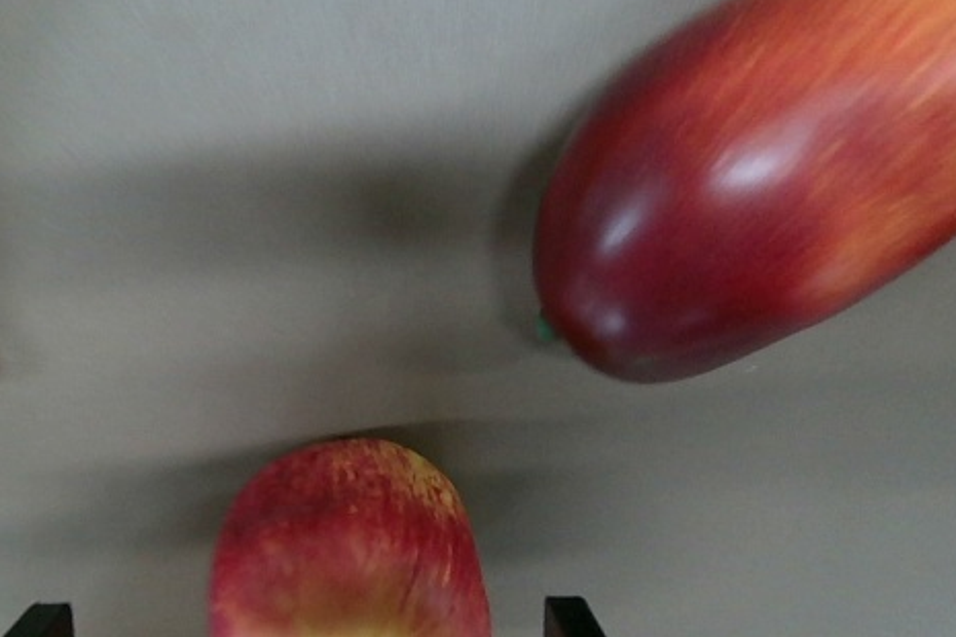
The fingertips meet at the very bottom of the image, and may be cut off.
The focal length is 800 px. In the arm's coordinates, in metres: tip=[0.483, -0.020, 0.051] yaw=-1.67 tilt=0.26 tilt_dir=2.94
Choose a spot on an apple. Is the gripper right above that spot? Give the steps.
Apple: pixel (350, 611)
Going straight down, the gripper lands at: (318, 584)
Error right in the image ≈ 0.008 m
Error up in the image ≈ -0.005 m
Image right, in the arm's axes = (cos(yaw), sin(yaw)) = (cos(-1.67), sin(-1.67)) = (-0.099, -0.995)
Image up, in the arm's axes = (-sin(yaw), cos(yaw)) = (0.995, -0.099)
Move = error right × image right + error up × image up = 0.008 × (-0.099, -0.995) + (-0.005) × (0.995, -0.099) = (-0.006, -0.007) m
Target = tip + move = (0.483, -0.020) + (-0.006, -0.007) = (0.477, -0.027) m
Length of the move = √((-0.006)² + (-0.007)²) = 0.009 m
Lined up (within 0.02 m)? 0.009 < 0.02, so yes
